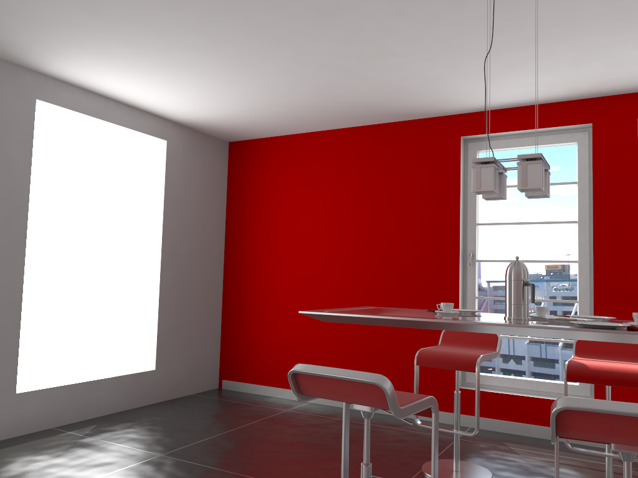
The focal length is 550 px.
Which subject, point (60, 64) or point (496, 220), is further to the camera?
point (496, 220)

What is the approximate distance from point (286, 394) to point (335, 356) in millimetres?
648

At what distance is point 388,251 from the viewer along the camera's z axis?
16.2ft

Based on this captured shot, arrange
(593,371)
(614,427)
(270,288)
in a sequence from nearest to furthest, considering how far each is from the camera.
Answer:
(614,427) → (593,371) → (270,288)

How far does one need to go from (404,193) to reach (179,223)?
7.01ft

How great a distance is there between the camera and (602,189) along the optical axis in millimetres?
4134

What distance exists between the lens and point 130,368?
4.99 metres

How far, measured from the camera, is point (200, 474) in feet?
10.6

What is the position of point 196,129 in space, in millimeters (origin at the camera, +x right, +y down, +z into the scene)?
(-1208, -1085, 5451)

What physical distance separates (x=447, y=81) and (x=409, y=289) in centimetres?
179

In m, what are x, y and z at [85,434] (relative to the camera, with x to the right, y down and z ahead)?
(-1.68, 1.40, 3.96)

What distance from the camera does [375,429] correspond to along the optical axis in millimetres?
4320

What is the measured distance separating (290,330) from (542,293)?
2322mm

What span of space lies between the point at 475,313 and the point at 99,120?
11.0ft

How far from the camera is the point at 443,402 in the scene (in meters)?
4.59

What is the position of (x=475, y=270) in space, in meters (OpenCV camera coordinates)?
(1.32, 0.26, 4.65)

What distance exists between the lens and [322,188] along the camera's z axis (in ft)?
17.4

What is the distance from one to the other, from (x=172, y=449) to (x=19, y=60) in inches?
112

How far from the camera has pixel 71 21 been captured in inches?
126

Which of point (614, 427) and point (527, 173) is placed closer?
point (614, 427)

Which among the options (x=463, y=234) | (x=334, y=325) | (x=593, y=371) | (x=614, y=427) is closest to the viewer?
(x=614, y=427)

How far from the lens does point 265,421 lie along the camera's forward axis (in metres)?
4.45

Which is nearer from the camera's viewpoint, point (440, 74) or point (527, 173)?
point (527, 173)
